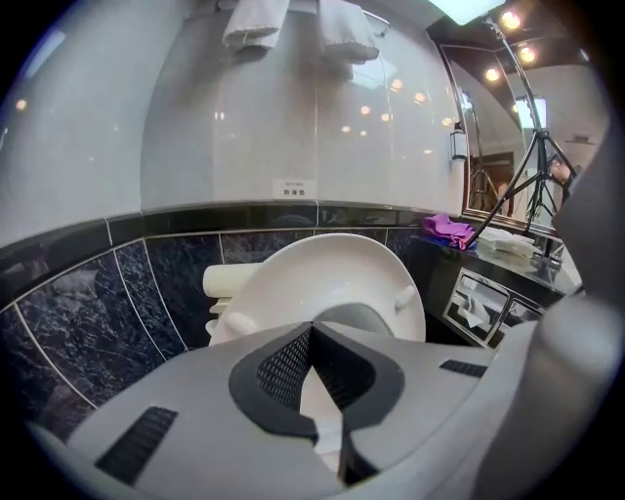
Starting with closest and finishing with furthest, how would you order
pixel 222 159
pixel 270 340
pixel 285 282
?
pixel 270 340, pixel 285 282, pixel 222 159

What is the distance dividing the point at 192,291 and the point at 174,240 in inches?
5.80

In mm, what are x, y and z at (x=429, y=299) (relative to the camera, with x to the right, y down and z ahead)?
(394, 172, 396)

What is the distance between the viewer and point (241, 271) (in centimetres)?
29.6

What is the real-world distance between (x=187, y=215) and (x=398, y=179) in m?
0.58

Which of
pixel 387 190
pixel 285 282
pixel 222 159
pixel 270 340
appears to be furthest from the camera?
pixel 387 190

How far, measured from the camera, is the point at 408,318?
182 millimetres

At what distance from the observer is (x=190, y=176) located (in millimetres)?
264

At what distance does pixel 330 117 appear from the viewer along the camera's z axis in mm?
295

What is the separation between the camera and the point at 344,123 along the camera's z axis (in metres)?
0.31

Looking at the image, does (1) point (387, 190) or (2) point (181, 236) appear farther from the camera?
(1) point (387, 190)

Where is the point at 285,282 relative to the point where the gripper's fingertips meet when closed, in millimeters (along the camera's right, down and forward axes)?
(-33, -18, 36)

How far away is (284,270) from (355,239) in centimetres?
8.4

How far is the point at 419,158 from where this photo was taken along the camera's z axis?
0.38m

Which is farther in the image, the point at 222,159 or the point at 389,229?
the point at 389,229

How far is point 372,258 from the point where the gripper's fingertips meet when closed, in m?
0.10

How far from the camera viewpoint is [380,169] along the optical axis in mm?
362

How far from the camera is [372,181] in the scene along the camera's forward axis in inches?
14.43

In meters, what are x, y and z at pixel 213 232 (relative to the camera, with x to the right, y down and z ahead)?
(-0.230, -0.035, 0.313)

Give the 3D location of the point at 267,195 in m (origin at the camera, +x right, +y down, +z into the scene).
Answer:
(-0.098, -0.119, 0.320)

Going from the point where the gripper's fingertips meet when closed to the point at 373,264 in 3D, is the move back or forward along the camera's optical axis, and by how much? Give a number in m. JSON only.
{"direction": "forward", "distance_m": 0.062}

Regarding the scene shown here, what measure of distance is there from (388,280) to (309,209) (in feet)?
0.79

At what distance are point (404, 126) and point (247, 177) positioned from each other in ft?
1.62

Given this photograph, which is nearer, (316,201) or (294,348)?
(294,348)

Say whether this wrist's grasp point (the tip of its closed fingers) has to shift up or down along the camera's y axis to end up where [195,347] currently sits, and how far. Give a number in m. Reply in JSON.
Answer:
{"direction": "down", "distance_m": 0.303}

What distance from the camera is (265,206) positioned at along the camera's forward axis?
32.3cm

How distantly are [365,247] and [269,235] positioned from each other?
0.808 feet
